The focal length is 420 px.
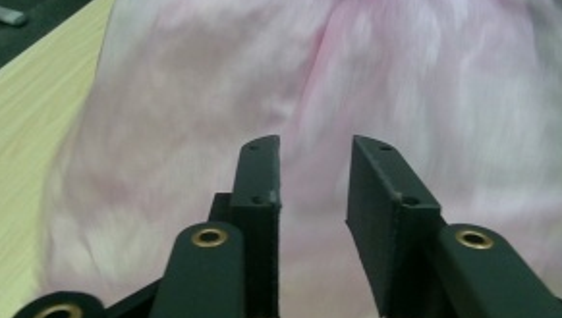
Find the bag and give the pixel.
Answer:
(333, 95)

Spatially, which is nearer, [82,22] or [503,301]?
[503,301]

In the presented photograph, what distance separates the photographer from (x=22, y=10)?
1767 mm

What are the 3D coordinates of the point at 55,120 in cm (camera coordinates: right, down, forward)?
(-22.9, -3.9, 41.8)

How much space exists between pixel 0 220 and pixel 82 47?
0.802 ft

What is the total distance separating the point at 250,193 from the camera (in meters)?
0.084

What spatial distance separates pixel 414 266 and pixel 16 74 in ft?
1.705

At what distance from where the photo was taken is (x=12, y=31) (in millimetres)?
1666

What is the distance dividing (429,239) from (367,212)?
1.9cm

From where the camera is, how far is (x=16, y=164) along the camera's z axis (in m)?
0.381

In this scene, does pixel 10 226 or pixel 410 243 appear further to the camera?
pixel 10 226

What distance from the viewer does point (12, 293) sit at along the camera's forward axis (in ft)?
0.997

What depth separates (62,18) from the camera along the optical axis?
1.731 m

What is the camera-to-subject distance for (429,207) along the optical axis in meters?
0.076

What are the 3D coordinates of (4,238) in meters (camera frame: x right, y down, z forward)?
(-0.222, 0.063, 0.333)

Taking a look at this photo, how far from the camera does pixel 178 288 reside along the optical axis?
6.1cm
